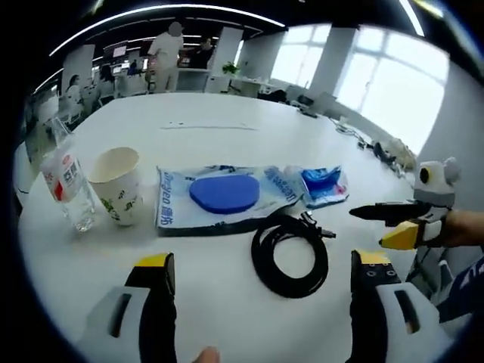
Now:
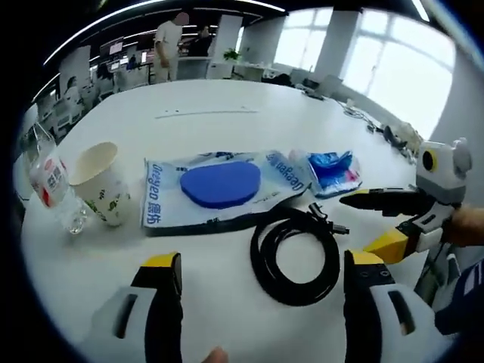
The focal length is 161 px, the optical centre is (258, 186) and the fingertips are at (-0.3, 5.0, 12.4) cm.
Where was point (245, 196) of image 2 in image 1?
[247, 204]
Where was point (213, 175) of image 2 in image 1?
[218, 185]
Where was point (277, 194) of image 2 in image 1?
[273, 203]
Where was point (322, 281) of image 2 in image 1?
[314, 276]
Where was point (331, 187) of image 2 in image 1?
[321, 199]
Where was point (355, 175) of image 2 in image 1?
[343, 189]
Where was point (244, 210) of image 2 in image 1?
[246, 216]
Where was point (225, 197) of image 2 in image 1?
[230, 204]
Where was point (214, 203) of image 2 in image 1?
[220, 209]
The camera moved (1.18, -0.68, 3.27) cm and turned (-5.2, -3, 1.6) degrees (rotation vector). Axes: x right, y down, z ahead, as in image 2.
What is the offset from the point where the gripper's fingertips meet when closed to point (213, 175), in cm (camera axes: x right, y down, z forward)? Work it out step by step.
In image 1: (218, 185)
Lens distortion: too large to triangulate
Depth by eye ≈ 20.7 cm
Right of the camera = (x − centre x) × depth / focal length = (213 − 258) × 20.7 / 161 = -5.8 cm
Down from the camera = (y − centre y) × depth / focal length = (175 − 186) × 20.7 / 161 = -1.4 cm
From the fingertips = (right, down, depth) − fingertips = (-5.8, -1.4, 20.7) − (-0.3, 5.0, 12.4) = (-5.5, -6.4, 8.3) cm
Between the fingers? no
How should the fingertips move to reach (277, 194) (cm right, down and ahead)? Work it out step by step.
In image 1: (273, 203)
Lens distortion: small
Without the rotation = (273, 203) rotated by (5.2, 3, -1.6) degrees = (282, 188)
Disparity in y = 188 − 194 = -6 px, too small to triangulate
Depth by eye ≈ 19.5 cm
Right of the camera = (x − centre x) × depth / focal length = (277 − 258) × 19.5 / 161 = 2.3 cm
Down from the camera = (y − centre y) × depth / focal length = (194 − 186) × 19.5 / 161 = 1.0 cm
From the fingertips = (right, down, depth) − fingertips = (2.3, 1.0, 19.5) − (-0.3, 5.0, 12.4) = (2.6, -4.0, 7.1) cm
Between the fingers? no
